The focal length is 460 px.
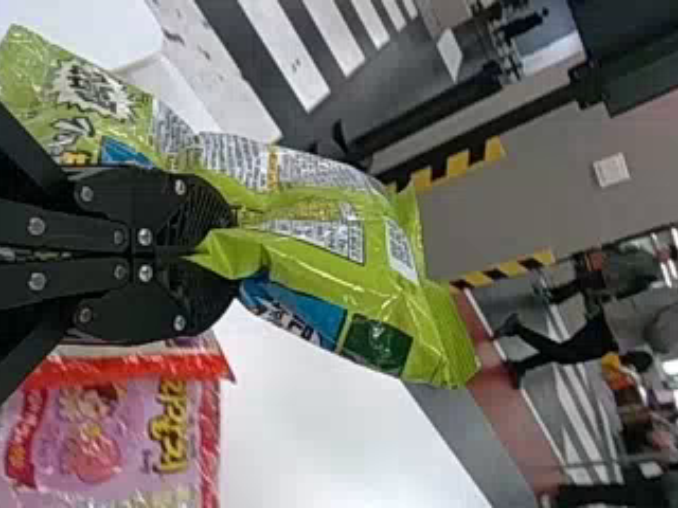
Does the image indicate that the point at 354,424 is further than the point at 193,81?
No

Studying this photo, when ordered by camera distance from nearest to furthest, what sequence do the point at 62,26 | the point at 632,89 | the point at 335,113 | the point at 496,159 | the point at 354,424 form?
the point at 62,26, the point at 354,424, the point at 632,89, the point at 496,159, the point at 335,113

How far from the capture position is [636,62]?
1009 millimetres

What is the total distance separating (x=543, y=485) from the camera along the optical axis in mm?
3570

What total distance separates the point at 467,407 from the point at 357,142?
172.6 cm

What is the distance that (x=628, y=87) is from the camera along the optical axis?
1.127m

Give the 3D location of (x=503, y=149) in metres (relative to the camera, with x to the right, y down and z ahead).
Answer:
(0.734, -0.469, 1.992)

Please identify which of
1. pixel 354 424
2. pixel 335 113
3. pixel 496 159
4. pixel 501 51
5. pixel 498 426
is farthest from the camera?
pixel 501 51

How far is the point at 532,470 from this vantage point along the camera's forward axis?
345.8 cm

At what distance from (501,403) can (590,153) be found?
6.996 feet

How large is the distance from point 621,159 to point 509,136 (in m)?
0.480

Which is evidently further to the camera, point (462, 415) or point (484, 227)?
point (462, 415)

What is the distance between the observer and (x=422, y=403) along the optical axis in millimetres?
2296

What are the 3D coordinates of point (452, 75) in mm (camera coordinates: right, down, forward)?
(1560, -2459, 6173)

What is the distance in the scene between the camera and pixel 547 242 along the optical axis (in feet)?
7.004

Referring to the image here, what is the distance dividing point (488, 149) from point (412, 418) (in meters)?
1.541

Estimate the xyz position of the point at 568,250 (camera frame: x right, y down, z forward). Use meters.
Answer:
(1.105, -0.015, 2.117)

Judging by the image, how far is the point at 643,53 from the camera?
100.0cm

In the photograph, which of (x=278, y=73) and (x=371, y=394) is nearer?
(x=371, y=394)

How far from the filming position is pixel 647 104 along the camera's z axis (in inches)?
68.91

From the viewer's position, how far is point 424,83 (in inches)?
182.92

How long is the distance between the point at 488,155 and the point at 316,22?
1487 mm

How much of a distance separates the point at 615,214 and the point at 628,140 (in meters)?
0.337
